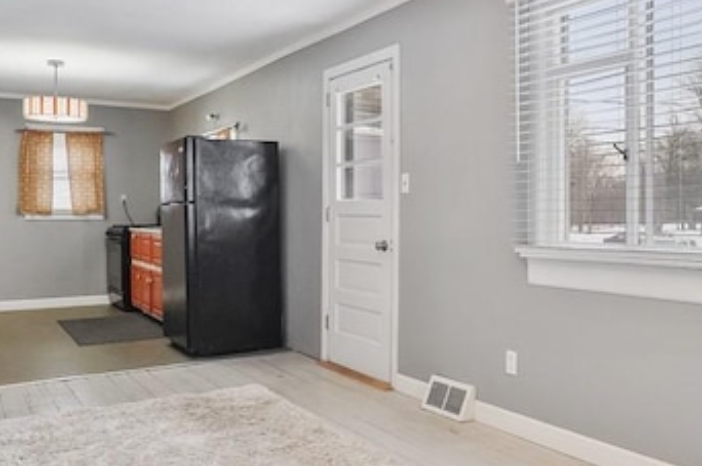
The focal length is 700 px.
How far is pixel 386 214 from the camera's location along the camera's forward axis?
4.41m

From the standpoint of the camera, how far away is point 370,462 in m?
3.01

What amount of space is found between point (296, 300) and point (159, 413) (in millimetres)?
1880

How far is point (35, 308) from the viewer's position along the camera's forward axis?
8043mm

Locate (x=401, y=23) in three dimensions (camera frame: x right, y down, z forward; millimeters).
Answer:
(312, -1284, 4258)

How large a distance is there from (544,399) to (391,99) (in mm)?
2051

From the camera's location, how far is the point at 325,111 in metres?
5.11

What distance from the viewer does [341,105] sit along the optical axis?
4.98 meters

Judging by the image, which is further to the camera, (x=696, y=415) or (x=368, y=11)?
(x=368, y=11)

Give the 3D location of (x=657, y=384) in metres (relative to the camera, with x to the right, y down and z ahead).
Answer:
(1.21, 0.60, 2.73)

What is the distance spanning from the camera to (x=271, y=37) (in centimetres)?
536

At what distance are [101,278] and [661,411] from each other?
7.14 meters

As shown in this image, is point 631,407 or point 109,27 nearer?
point 631,407

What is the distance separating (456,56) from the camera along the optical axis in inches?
149

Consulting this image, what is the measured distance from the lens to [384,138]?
442 cm

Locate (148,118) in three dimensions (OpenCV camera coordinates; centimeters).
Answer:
(-250, -144, 884)

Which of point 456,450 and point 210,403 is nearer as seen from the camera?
point 456,450

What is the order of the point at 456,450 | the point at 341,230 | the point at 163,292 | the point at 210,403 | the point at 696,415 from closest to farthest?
the point at 696,415
the point at 456,450
the point at 210,403
the point at 341,230
the point at 163,292

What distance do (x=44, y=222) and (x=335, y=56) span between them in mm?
4791

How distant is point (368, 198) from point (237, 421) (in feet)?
5.66

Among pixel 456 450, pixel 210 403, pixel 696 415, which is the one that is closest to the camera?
pixel 696 415

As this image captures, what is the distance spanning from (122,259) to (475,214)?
517 centimetres

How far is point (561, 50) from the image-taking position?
10.4 feet
